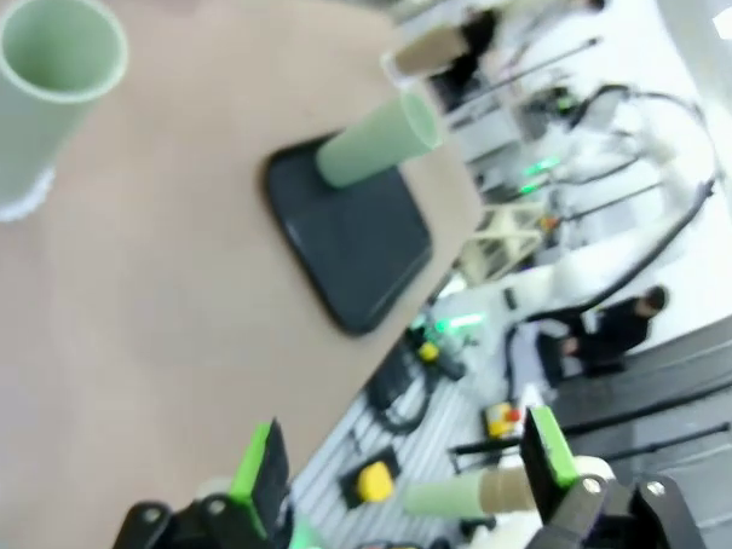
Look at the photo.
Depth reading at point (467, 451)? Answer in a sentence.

Its depth is about 77.6 centimetres.

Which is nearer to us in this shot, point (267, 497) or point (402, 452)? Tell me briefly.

Closer: point (267, 497)

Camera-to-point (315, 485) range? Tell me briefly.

About 61.3 centimetres from the camera.

